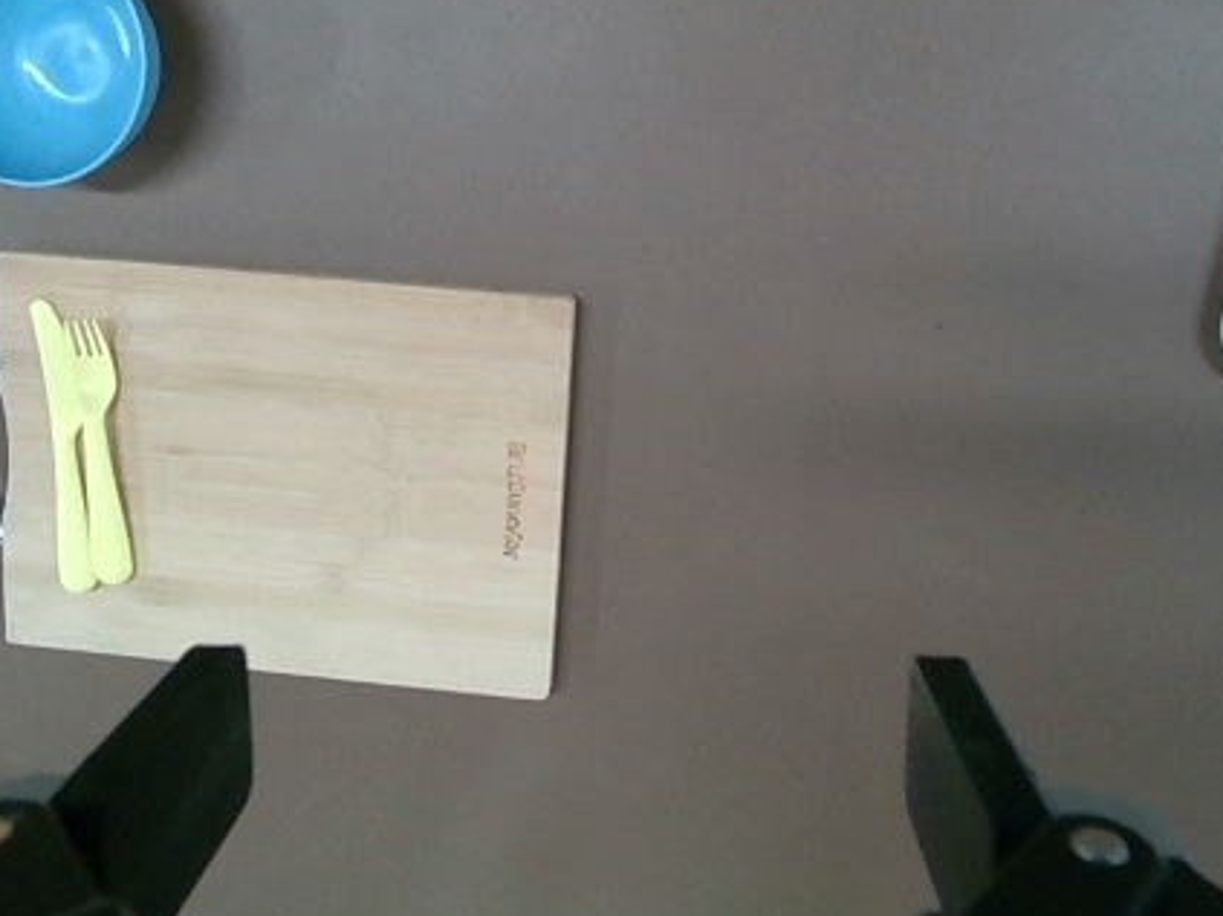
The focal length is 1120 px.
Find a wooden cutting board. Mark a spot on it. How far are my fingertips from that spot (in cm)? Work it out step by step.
Where the fingertips would meet: pixel (580, 719), depth ≈ 16.4 cm
Wooden cutting board: pixel (342, 443), depth ≈ 63.5 cm
Ahead = object depth - fingertip depth = 63.5 - 16.4 = 47.1 cm
Right of the fingertips ≈ -16.4 cm
Down from the fingertips ≈ 2.2 cm
Straight-line distance = sqrt(ahead^2 + right^2 + down^2) = sqrt(47.1^2 + (-16.4)^2 + 2.2^2) = 49.9 cm
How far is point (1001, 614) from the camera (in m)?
0.64
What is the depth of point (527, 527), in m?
0.64
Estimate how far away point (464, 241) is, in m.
0.62
